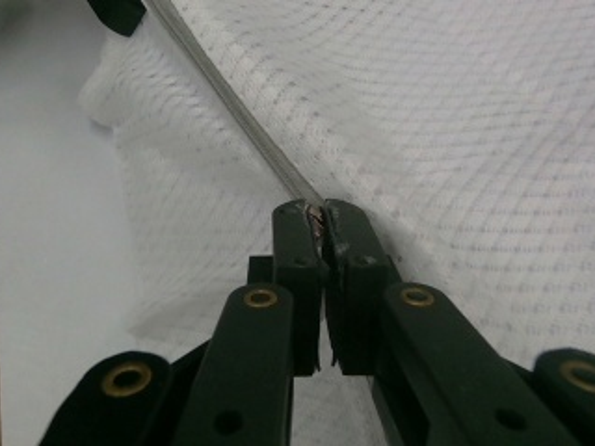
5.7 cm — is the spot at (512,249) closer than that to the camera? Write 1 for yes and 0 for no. 0
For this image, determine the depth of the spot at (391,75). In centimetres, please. Approx. 16.8 cm
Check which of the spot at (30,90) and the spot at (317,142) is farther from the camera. The spot at (30,90)
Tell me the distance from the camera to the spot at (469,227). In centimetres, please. Approx. 11.2 cm
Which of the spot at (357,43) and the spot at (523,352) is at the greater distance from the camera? The spot at (357,43)
